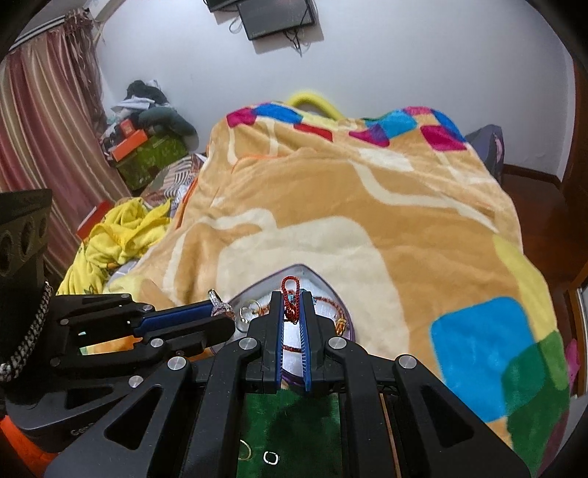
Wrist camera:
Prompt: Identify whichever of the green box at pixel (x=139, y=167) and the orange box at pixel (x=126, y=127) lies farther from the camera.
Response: the green box

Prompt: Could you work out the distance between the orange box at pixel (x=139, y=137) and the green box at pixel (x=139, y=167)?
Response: roughly 0.24 m

